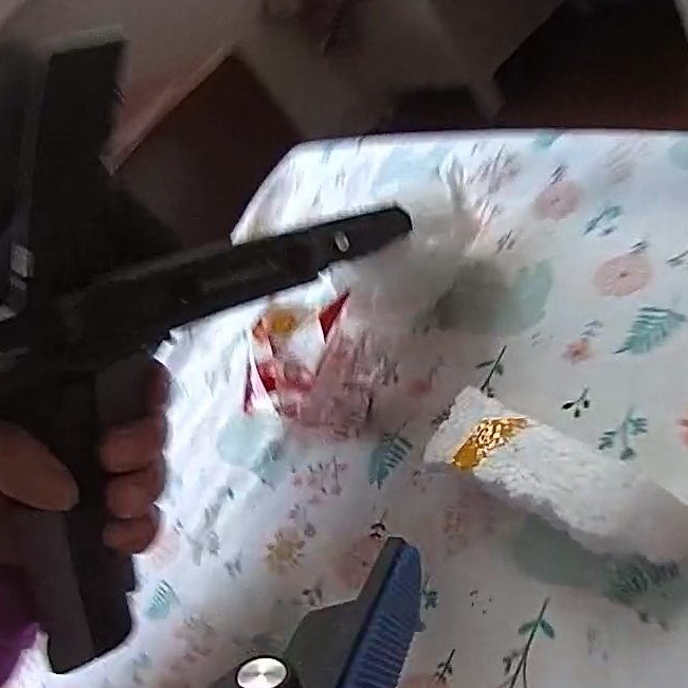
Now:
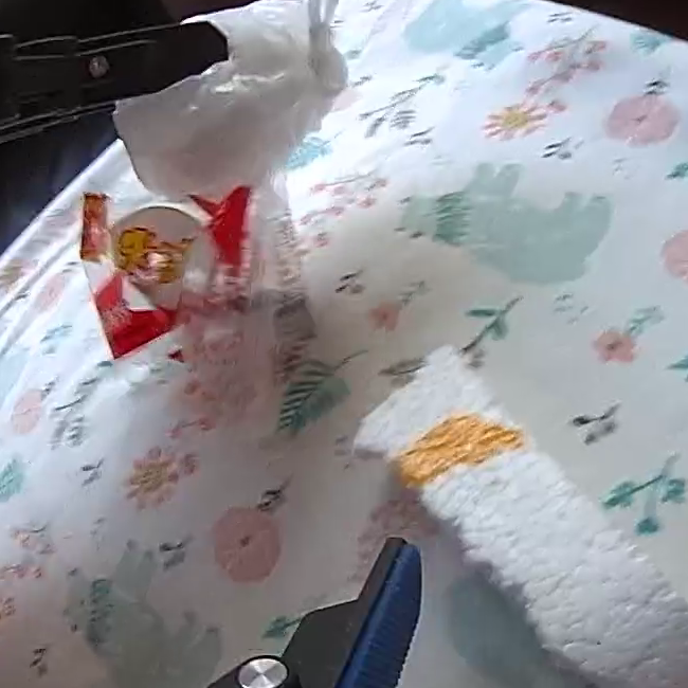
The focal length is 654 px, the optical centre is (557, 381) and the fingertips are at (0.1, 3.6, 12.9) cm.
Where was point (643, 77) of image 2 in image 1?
[548, 169]
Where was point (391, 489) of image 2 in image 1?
[453, 483]
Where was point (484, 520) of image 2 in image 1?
[516, 473]
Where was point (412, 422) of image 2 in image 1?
[456, 437]
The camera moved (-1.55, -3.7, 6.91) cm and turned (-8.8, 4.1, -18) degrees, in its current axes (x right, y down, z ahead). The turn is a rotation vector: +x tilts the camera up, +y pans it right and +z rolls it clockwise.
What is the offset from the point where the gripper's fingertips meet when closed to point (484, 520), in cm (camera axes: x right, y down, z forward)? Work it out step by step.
Same point in image 1: (516, 473)
Lens distortion: small
With the camera's turn undone = (516, 473) rotated by (8.8, -4.1, 18) degrees = (459, 349)
Disparity in y = 349 - 520 = -171 px
Pixels from centre = 349 - 381 = -32 px
Depth = (focal length * move down - pixels from centre * move ahead) / disparity = (654 * (-3.7) - (-32) * 6.91) / (-171) = (-2419.8 - (-221.12)) / (-171) = -2198.68 / (-171) = 12.9 cm
Right of the camera = (x - centre x) * depth / focal length = (484 - 557) * 12.9 / 654 = -1.4 cm
Down from the camera = (y - centre y) * depth / focal length = (520 - 381) * 12.9 / 654 = 2.7 cm
From the fingertips = (right, down, depth) - fingertips = (-1.4, 2.7, 12.9) - (0.1, 3.6, 12.9) = (-1.5, -0.9, 0.0) cm
Between the fingers? yes
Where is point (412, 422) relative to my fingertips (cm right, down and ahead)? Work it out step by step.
Same point in image 1: (456, 437)
Lens distortion: small
With the camera's turn undone = (456, 437) rotated by (8.8, -4.1, 18) degrees = (411, 296)
Disparity in y = 296 - 422 = -126 px
Pixels from centre = 296 - 381 = -85 px
Depth = (focal length * move down - pixels from centre * move ahead) / disparity = (654 * (-3.7) - (-85) * 6.91) / (-126) = (-2419.8 - (-587.35)) / (-126) = -1832.45 / (-126) = 14.5 cm
Right of the camera = (x - centre x) * depth / focal length = (412 - 557) * 14.5 / 654 = -3.2 cm
Down from the camera = (y - centre y) * depth / focal length = (422 - 381) * 14.5 / 654 = 0.9 cm
From the fingertips = (right, down, depth) - fingertips = (-3.2, 0.9, 14.5) - (0.1, 3.6, 12.9) = (-3.3, -2.7, 1.6) cm
Between the fingers? no
